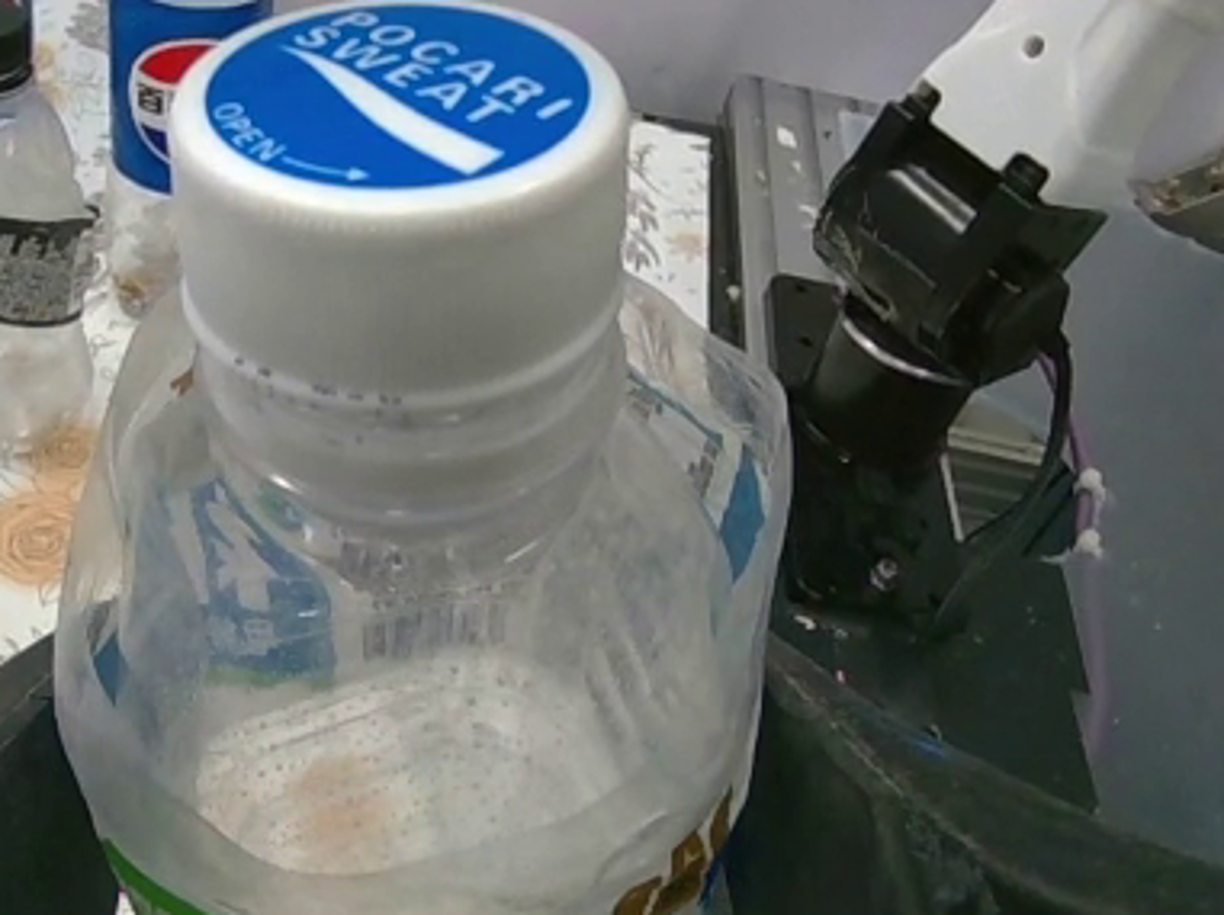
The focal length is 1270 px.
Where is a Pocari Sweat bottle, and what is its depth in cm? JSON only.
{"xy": [403, 765], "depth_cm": 9.1}
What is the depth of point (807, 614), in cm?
47.3
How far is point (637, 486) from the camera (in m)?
0.101
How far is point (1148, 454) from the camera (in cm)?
57.0
